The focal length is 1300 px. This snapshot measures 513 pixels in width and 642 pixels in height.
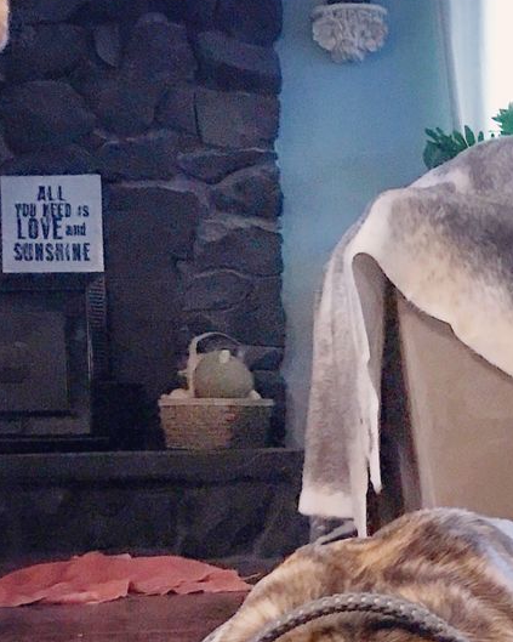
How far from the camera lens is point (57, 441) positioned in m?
5.99

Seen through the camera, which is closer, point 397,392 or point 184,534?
point 397,392

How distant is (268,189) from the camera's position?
6.59m

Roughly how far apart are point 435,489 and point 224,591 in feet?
4.93

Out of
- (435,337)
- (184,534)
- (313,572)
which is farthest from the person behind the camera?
(184,534)

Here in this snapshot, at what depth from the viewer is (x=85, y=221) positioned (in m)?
6.39

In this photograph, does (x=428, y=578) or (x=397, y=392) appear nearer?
(x=428, y=578)

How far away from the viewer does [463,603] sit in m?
1.67

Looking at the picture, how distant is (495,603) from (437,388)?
5.99ft

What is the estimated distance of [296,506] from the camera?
19.3 feet

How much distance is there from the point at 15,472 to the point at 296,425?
1.59m

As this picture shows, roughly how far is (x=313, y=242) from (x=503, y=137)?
8.66 ft

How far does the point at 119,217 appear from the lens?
6.45 metres

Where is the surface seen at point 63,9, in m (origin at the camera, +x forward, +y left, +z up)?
(6.51, 0.95, 1.51)

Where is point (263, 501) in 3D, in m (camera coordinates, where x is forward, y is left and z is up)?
(5.81, -0.03, -0.81)

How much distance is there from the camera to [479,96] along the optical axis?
22.2 feet

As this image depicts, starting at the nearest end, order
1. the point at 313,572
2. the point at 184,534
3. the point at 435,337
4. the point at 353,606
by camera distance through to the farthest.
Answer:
the point at 353,606 < the point at 313,572 < the point at 435,337 < the point at 184,534

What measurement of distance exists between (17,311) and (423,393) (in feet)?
10.1

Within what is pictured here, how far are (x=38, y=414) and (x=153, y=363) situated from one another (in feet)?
2.17

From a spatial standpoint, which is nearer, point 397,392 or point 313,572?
point 313,572

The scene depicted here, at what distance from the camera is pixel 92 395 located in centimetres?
615

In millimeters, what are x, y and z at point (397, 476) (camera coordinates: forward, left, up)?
(4022, -433, -480)

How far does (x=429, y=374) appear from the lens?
11.6 ft
